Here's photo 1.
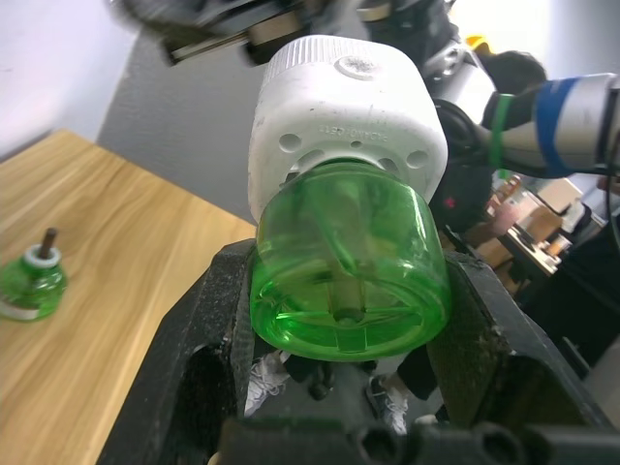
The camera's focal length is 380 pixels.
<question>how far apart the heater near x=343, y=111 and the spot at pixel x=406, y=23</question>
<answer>about 208 mm</answer>
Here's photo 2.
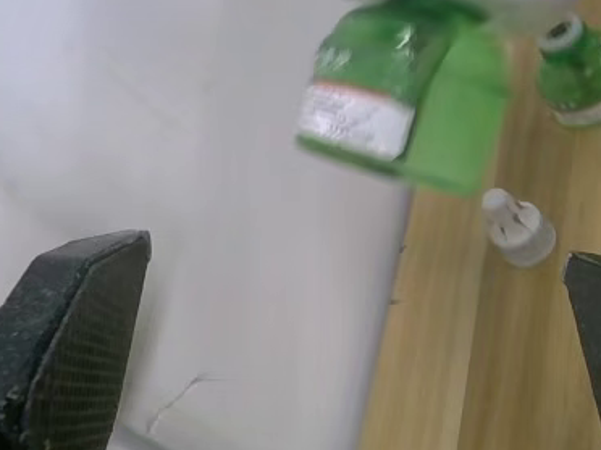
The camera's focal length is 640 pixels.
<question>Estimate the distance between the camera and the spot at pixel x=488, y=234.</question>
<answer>about 334 mm</answer>
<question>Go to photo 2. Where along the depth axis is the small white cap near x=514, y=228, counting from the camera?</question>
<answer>about 316 mm</answer>
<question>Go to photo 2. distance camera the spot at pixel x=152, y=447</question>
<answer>about 236 mm</answer>
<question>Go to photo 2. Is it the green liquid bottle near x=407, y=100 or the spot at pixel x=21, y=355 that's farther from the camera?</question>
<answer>the green liquid bottle near x=407, y=100</answer>
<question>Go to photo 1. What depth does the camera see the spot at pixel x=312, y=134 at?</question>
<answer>about 91 mm</answer>
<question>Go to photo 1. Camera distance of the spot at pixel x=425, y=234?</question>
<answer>about 81 mm</answer>
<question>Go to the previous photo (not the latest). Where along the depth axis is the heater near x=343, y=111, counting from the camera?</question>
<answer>about 88 mm</answer>
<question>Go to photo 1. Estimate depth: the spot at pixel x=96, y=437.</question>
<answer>about 251 mm</answer>
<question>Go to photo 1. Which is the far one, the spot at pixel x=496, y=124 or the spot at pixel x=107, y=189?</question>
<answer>the spot at pixel x=107, y=189</answer>
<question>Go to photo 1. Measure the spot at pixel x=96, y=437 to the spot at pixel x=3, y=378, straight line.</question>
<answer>about 74 mm</answer>
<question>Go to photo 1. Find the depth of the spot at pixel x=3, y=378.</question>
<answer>about 253 mm</answer>
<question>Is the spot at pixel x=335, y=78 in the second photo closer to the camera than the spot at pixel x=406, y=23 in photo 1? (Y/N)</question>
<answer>Y</answer>
